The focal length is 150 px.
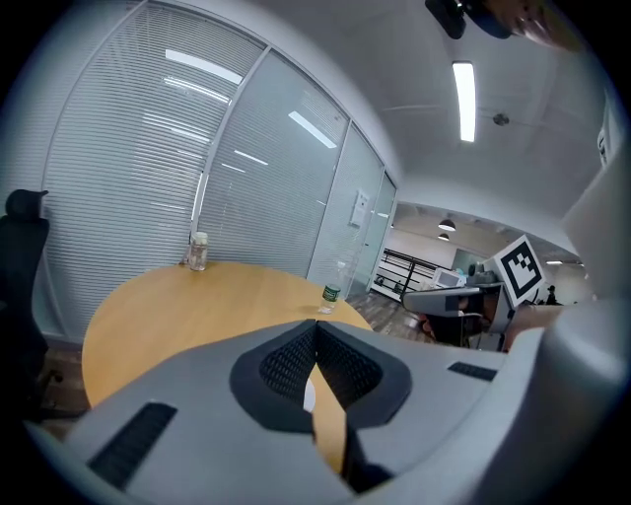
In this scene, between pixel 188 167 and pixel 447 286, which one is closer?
pixel 188 167

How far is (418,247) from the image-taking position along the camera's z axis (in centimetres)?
430.9

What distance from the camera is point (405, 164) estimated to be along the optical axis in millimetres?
2882

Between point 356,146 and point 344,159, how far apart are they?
0.326 m

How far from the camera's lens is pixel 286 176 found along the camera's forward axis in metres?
1.058

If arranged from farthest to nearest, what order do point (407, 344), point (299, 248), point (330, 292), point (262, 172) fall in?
1. point (299, 248)
2. point (262, 172)
3. point (330, 292)
4. point (407, 344)

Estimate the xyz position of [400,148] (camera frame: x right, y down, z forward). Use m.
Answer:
(1.780, -2.167, 2.511)

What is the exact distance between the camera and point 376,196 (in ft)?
7.443

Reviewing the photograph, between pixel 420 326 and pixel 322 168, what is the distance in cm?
275.7

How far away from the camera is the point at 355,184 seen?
175.1 centimetres

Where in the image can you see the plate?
(308,396)

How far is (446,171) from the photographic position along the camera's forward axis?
2.366 m

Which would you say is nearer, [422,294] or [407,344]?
[407,344]

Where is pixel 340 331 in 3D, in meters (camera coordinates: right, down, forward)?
(0.015, 0.050, 0.085)

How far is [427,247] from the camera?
4.144 m

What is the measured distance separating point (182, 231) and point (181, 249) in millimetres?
106

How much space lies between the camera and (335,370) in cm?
8.1

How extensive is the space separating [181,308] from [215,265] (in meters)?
0.412
